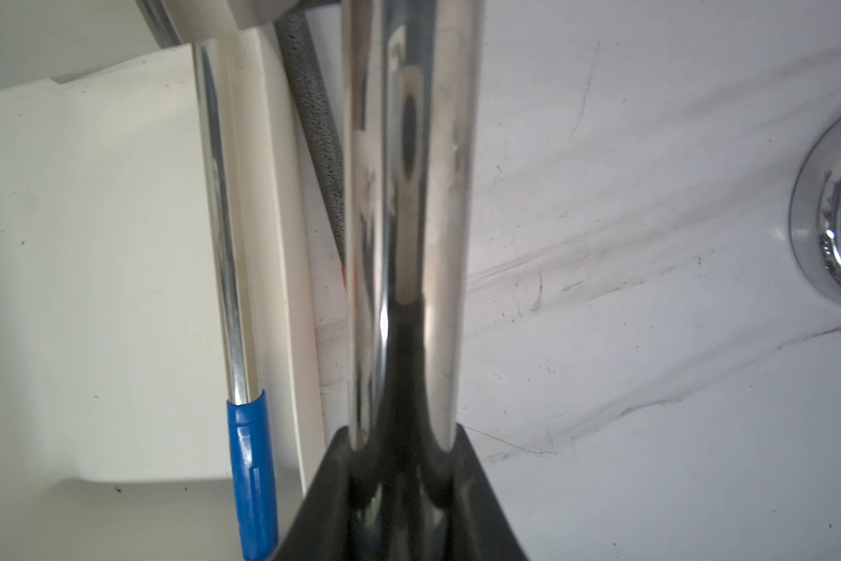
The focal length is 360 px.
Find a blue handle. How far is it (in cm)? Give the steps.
Location: (246, 418)
Opposite edges: (233, 478), (273, 474)
Apparent size = sqrt((273 - 233)**2 + (478 - 474)**2) = 40 px
Physical size ~ 2.3 cm
Depth = focal length * physical size / apparent size = 360 * 2.3 / 40 = 20.7 cm
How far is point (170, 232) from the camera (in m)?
0.260
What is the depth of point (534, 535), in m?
0.298
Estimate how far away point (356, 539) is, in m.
0.061
